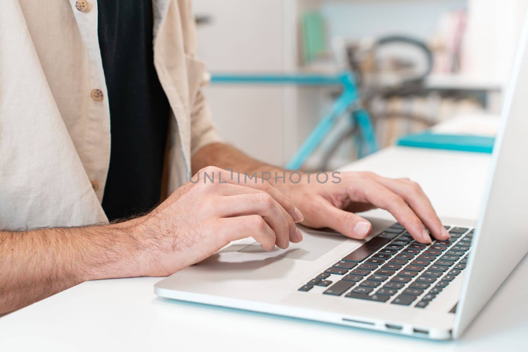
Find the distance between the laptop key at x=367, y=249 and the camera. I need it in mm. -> 796 millimetres
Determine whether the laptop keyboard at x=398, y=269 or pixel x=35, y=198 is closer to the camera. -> The laptop keyboard at x=398, y=269
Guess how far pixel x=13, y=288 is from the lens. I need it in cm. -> 77.7 centimetres
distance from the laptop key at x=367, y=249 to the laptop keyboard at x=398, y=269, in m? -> 0.063 metres
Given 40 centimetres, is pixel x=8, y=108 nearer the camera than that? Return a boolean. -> False
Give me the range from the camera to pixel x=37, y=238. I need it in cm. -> 79.7 centimetres
